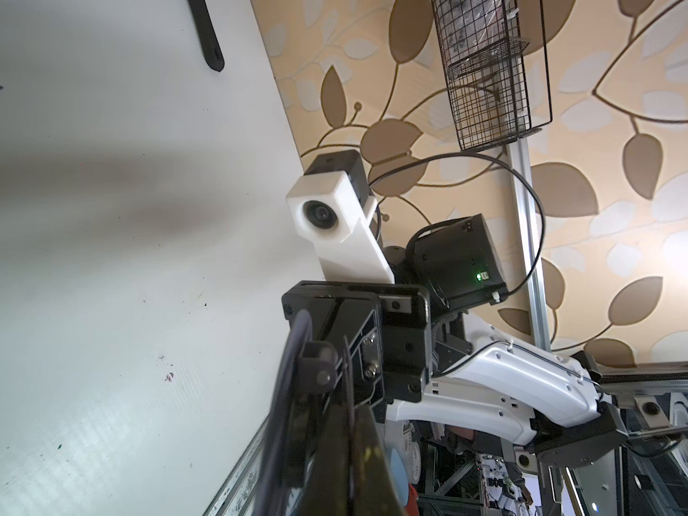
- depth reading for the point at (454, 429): 411 mm
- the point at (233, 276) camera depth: 390 mm
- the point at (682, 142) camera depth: 458 mm
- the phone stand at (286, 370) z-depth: 93 mm
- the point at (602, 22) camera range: 446 mm
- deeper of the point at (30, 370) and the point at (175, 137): the point at (175, 137)
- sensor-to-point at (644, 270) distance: 535 mm
